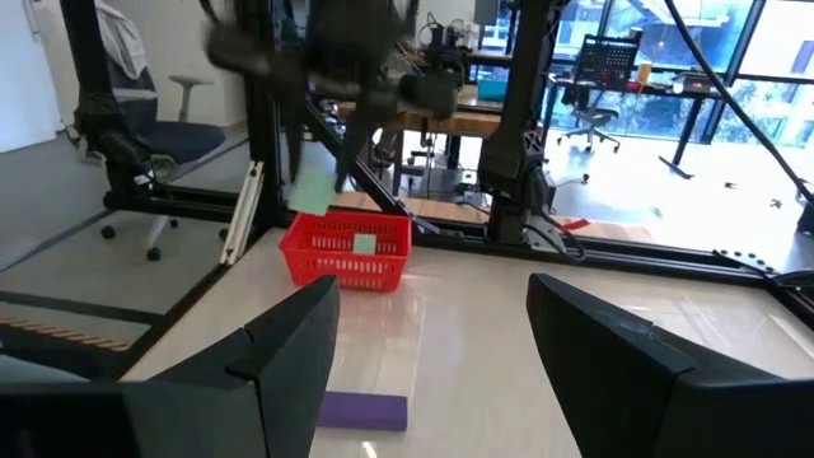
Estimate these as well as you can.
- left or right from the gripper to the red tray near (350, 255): Left
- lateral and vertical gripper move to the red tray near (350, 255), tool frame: 3 inches left, 6 inches down
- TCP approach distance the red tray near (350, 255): 13 inches
